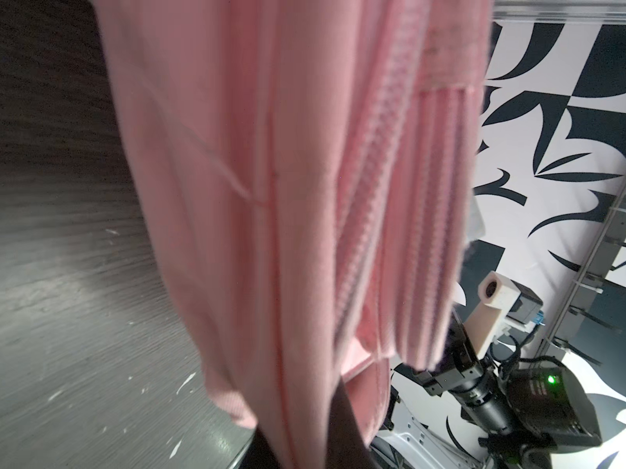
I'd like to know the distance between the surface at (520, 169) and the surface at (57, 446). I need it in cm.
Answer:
81.5
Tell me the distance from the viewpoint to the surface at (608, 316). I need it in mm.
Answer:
589
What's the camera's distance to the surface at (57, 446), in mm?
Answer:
115
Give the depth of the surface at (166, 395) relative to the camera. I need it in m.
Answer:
0.170
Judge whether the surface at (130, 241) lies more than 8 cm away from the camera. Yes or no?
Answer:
Yes
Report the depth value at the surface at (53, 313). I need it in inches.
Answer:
3.8
